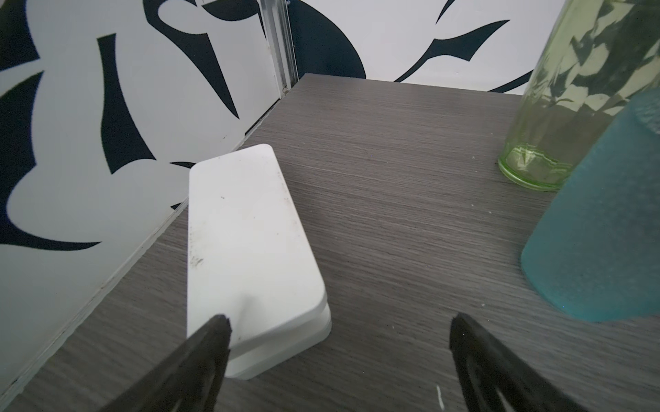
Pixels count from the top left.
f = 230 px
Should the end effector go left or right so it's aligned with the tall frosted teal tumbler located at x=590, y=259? right
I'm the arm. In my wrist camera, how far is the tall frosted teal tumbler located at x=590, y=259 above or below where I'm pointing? up 4 mm
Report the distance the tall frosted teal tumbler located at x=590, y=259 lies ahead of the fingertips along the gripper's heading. 33 mm
